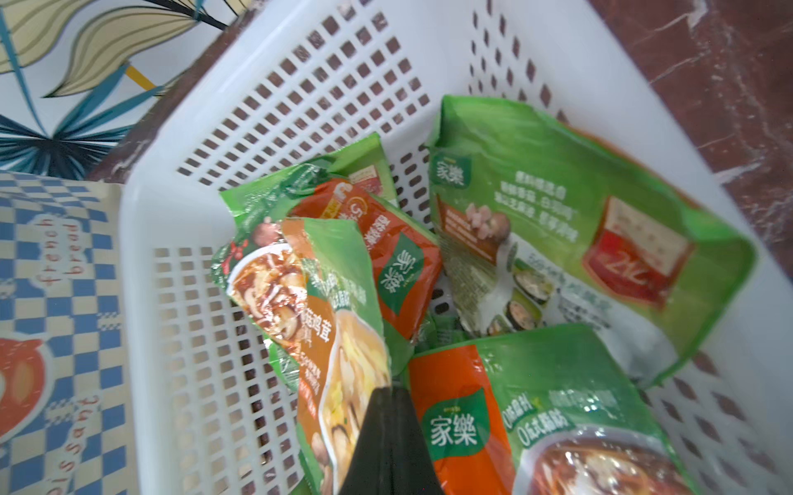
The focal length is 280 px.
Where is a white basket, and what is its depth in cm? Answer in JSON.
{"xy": [328, 73], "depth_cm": 15.9}
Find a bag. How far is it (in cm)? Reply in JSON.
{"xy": [571, 238], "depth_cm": 9.2}
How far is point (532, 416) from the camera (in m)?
0.115
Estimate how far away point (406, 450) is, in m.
0.066
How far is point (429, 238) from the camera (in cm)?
17.8
